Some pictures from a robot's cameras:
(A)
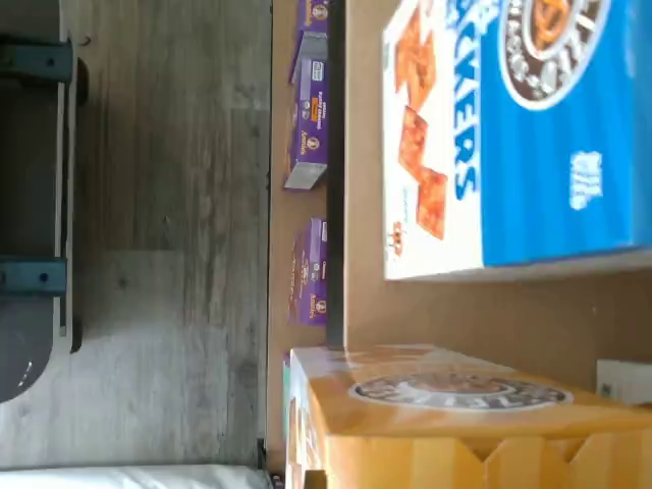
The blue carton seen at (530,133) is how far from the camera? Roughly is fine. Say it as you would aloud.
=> eighteen centimetres
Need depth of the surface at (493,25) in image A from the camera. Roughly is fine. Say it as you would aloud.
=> twenty centimetres
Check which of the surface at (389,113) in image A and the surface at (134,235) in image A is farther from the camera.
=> the surface at (134,235) in image A
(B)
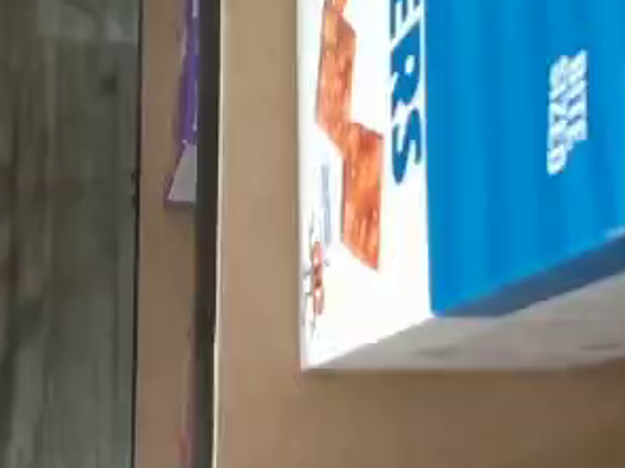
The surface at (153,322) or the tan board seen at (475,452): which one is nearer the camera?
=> the tan board seen at (475,452)
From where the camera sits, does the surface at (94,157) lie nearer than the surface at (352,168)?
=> no
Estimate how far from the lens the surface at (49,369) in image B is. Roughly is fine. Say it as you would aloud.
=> one hundred two centimetres
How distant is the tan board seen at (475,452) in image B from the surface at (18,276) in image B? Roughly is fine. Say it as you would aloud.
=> seventy-five centimetres
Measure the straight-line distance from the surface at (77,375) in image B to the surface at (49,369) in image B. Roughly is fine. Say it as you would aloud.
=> two centimetres
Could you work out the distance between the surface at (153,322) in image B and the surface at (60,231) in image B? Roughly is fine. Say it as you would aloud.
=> thirteen centimetres
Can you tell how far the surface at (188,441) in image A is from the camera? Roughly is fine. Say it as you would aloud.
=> ninety-nine centimetres
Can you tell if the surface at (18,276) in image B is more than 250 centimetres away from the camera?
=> no
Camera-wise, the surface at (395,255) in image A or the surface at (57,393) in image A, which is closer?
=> the surface at (395,255) in image A
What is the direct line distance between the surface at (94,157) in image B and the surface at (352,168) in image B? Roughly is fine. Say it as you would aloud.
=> eighty-two centimetres
